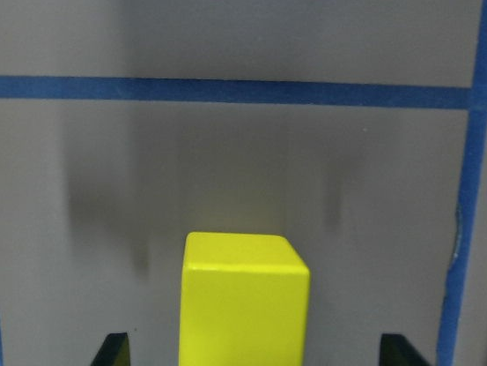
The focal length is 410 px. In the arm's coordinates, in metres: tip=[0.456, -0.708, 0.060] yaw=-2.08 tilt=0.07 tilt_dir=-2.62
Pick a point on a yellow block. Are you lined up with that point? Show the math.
Yellow block: at (246, 281)
Where the gripper would land: (245, 307)
Offset right in the picture ≈ 0.000 m
Offset up in the picture ≈ 0.010 m
Picture right, in the arm's axes = (cos(yaw), sin(yaw)) = (cos(-2.08), sin(-2.08)) = (-0.487, -0.873)
Picture up, in the arm's axes = (-sin(yaw), cos(yaw)) = (0.873, -0.487)
Move = offset right × picture right + offset up × picture up = 0.000 × (-0.487, -0.873) + 0.010 × (0.873, -0.487) = (0.009, -0.005) m
Goal = tip + move = (0.456, -0.708) + (0.009, -0.005) = (0.465, -0.713) m
Length of the move = √(0.009² + (-0.005)²) = 0.010 m
Lined up (within 0.02 m)? 0.010 < 0.02, so yes
